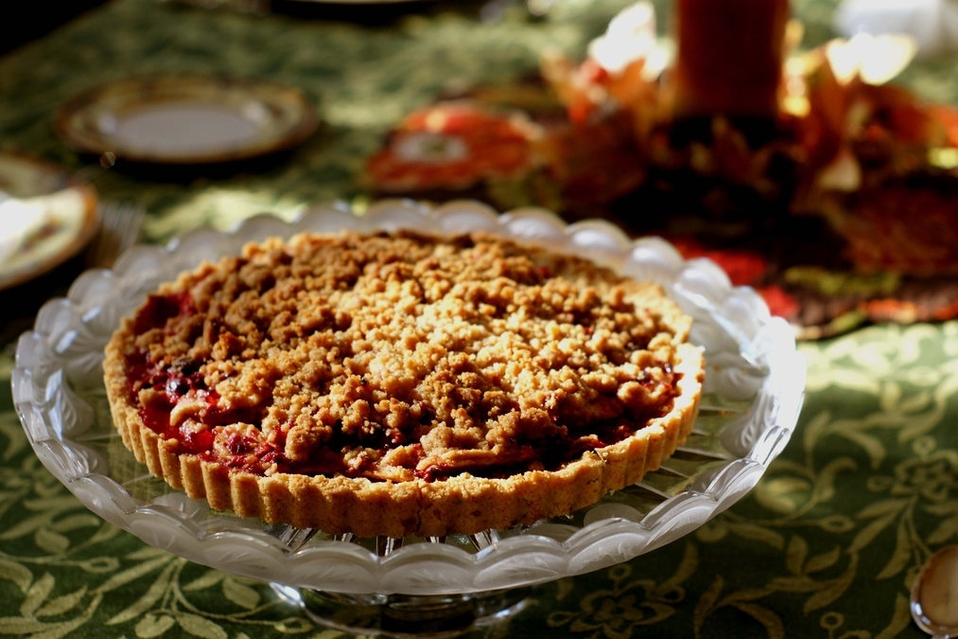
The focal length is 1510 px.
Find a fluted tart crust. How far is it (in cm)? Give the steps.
Position in the image: (401, 381)
Edges: (109, 381), (698, 381)
Size in pixels = 698 − 109 = 589 px
Physical size ≈ 25.5 cm
Depth = focal length × physical size ÷ size in pixels = 1510 × 25.5 ÷ 589 = 65.4 cm
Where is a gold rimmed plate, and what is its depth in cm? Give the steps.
Position in the image: (186, 118)
Edges: (56, 122), (316, 118)
Size in pixels = √((316 − 56)² + (122 − 118)²) = 260 px
Physical size ≈ 17.9 cm
Depth = focal length × physical size ÷ size in pixels = 1510 × 17.9 ÷ 260 = 104.0 cm
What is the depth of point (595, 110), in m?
0.980
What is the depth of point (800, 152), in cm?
92.0
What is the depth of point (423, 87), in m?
1.172
